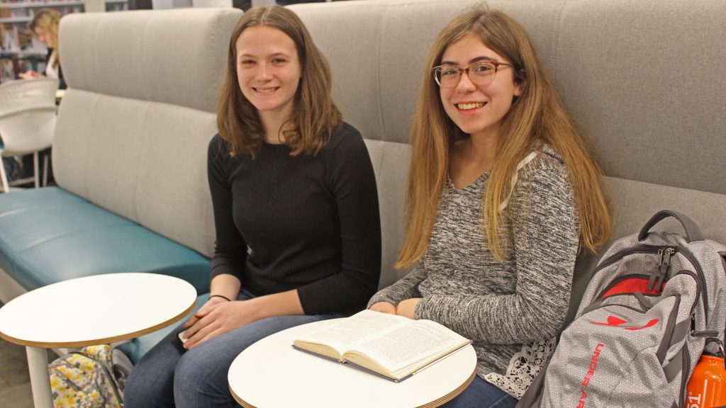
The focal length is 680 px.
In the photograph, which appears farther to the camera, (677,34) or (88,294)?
(88,294)

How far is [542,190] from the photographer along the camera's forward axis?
1.46m

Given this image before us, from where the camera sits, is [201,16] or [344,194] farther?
[201,16]

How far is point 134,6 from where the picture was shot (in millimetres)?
4109

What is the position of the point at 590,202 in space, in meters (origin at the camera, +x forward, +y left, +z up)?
(1.53, -0.51, 0.00)

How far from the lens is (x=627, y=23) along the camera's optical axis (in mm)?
1533

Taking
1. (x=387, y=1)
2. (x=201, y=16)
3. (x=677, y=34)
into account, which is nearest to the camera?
(x=677, y=34)

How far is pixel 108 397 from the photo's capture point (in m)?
2.14

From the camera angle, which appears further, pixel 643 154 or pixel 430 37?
pixel 430 37

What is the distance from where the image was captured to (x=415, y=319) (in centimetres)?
164

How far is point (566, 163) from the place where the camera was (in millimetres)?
1506

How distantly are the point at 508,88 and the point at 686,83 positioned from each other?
376mm

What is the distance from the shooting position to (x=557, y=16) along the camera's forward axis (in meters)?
1.65

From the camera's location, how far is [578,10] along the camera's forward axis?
1628mm

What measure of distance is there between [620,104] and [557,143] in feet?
0.62

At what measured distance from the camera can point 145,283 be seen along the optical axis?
202 cm

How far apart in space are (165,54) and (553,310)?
2.16m

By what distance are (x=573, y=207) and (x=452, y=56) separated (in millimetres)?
459

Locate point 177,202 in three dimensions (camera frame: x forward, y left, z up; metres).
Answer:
(2.88, 0.78, 0.01)

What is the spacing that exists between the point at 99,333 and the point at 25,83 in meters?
3.68

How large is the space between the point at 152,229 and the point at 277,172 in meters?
1.41

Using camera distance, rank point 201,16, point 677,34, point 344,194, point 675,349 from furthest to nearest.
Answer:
point 201,16
point 344,194
point 677,34
point 675,349

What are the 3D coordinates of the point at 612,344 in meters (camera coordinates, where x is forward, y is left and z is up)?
(1.22, -0.45, -0.25)
